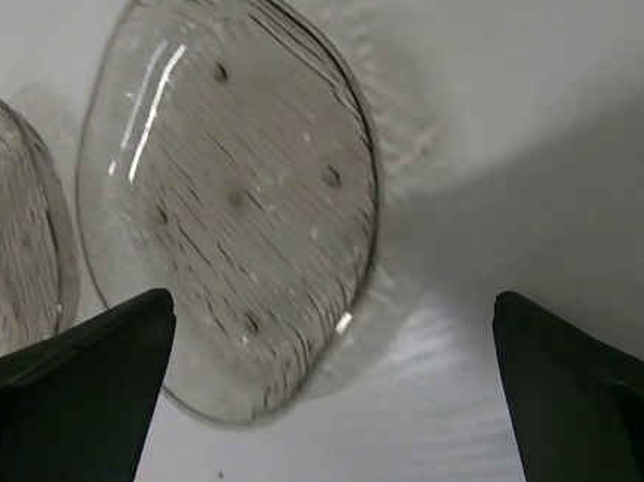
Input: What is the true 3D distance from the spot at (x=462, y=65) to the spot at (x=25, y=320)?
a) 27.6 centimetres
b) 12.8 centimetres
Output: a)
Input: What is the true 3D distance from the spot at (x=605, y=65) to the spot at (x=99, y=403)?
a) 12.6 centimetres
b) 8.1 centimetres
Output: a)
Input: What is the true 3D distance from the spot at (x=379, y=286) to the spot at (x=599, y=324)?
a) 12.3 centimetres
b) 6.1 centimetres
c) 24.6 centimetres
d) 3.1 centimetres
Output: b)
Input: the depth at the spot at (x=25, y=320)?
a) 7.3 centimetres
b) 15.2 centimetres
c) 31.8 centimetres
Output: c)
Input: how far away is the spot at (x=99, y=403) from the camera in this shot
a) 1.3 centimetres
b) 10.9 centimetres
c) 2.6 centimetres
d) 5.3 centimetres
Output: b)
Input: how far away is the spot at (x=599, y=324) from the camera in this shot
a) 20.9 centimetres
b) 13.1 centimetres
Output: b)
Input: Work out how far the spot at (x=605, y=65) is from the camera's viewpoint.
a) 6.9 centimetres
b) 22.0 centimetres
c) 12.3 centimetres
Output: c)
